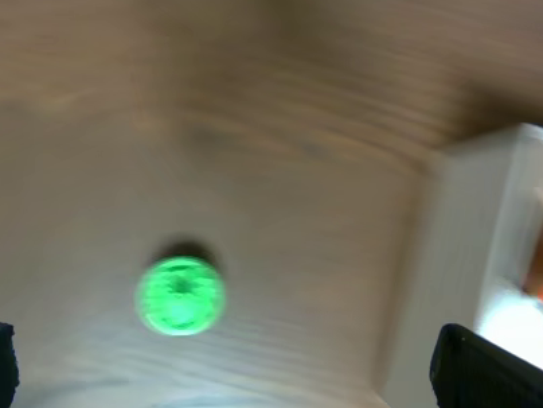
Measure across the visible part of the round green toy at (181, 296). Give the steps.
Physical size ≈ 5.2 cm
Opposite edges: (181, 256), (181, 334)
Size in pixels = 334 − 256 = 78 px
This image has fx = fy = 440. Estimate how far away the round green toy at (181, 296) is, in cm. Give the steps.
Distance = focal length × physical size / size in pixels = 440 × 5.2 / 78 = 29.3 cm
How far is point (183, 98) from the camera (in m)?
0.327
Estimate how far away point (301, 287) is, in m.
0.323
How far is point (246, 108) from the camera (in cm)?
32.9
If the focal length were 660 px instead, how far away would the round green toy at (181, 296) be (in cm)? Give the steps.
Distance = focal length × physical size / size in pixels = 660 × 5.2 / 78 = 44.0 cm
